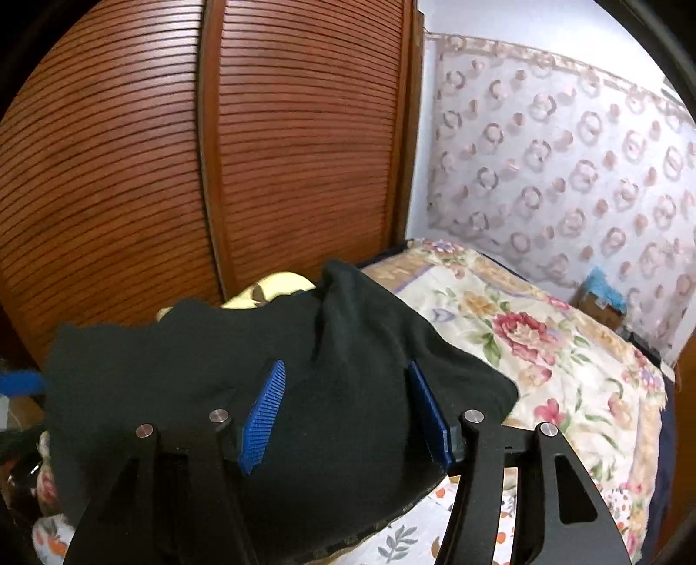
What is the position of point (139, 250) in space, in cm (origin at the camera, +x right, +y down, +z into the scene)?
(-51.6, -11.3, 52.0)

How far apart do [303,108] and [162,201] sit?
0.440m

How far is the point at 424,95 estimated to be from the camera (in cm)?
136.3

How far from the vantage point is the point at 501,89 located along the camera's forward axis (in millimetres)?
1026

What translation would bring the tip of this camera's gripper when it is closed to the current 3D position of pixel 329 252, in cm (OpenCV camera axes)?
(-6.4, -19.1, 82.1)

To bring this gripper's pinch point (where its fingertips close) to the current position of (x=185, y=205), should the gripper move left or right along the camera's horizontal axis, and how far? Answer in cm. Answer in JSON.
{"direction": "left", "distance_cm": 40.4}

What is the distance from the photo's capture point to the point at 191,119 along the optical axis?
453 mm

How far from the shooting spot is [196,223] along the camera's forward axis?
0.605 meters

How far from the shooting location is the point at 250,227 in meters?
0.690

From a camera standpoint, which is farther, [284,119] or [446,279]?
[446,279]

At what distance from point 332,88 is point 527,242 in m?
1.385

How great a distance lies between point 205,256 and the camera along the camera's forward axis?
2.193ft

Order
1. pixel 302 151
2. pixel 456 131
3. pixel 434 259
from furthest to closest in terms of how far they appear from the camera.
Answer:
pixel 456 131 > pixel 434 259 > pixel 302 151

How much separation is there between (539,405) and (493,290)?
1.639 feet

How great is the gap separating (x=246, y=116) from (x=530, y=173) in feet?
4.844

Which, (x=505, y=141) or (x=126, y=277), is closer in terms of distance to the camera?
(x=126, y=277)

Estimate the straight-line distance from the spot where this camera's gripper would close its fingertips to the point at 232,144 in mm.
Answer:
633

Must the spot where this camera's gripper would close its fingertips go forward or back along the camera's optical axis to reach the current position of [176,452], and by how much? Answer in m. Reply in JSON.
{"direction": "back", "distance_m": 0.076}

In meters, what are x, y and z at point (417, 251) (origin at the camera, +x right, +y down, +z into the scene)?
(0.289, -0.184, 1.072)

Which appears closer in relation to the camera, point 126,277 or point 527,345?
point 126,277

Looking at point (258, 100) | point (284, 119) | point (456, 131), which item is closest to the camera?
point (258, 100)

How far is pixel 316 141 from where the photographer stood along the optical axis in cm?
69.1

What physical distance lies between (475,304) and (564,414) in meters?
0.470

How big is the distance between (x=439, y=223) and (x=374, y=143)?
112.8cm

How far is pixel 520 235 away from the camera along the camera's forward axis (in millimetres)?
1379

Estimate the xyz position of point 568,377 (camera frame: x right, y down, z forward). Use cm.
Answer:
(65.4, 23.9, 56.9)

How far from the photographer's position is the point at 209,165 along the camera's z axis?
526 mm
